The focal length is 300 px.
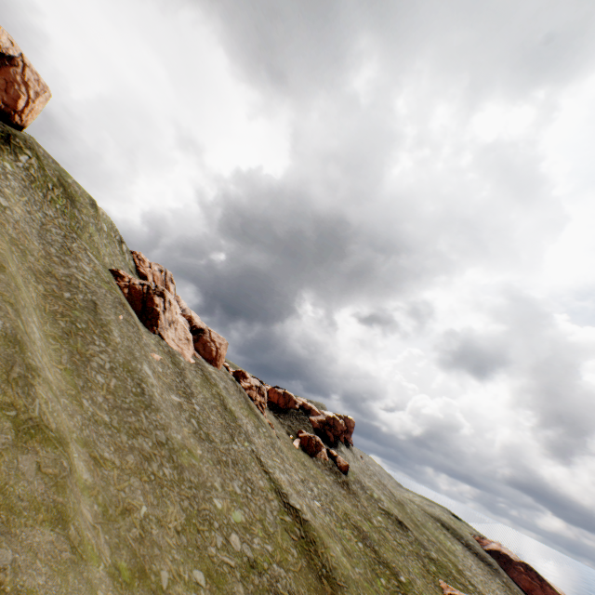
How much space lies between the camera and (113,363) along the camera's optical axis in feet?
90.1

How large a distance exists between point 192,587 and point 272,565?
1015cm

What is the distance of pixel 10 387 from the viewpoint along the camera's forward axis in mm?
13188

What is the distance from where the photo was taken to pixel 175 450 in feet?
87.3

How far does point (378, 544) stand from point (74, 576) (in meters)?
50.9

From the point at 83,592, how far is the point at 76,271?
1274 inches

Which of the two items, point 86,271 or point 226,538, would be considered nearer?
point 226,538

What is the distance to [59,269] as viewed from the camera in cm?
3158

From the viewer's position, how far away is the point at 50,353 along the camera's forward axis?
21141mm

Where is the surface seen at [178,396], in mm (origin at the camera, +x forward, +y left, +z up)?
(35844, 14281, -11929)

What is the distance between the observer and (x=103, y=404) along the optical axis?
75.0ft

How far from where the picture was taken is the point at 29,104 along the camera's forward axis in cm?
4272

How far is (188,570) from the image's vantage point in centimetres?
1902

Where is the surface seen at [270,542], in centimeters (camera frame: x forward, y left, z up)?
(2800, 258, -2306)

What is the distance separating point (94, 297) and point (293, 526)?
33341 millimetres

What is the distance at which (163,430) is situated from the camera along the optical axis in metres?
26.9

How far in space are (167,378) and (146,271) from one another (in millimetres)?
36937

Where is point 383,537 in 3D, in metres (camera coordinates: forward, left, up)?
(51.28, -14.82, -41.43)

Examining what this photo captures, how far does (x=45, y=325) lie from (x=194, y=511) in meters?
18.6

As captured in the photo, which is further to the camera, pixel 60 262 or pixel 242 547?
pixel 60 262

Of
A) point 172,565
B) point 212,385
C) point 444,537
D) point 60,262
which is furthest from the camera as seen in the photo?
point 444,537

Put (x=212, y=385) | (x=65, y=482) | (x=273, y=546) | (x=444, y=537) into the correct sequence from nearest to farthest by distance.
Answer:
(x=65, y=482), (x=273, y=546), (x=212, y=385), (x=444, y=537)

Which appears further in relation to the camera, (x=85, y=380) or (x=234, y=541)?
(x=234, y=541)
